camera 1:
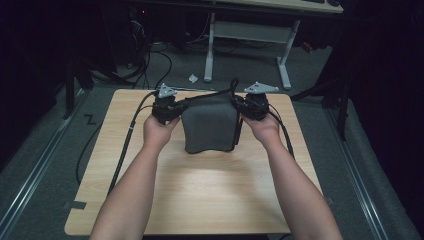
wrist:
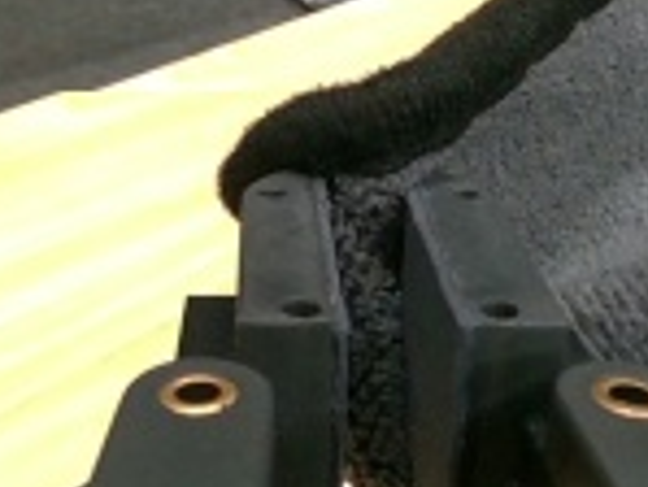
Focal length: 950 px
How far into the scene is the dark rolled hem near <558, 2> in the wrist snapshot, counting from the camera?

116 millimetres

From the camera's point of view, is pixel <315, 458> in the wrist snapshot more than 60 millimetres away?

yes

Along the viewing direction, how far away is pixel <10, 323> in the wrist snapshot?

296 millimetres

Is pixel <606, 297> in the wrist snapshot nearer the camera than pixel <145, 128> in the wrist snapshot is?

yes

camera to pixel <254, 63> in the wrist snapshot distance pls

403 millimetres

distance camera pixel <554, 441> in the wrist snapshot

72 millimetres

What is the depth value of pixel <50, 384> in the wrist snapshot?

283 millimetres

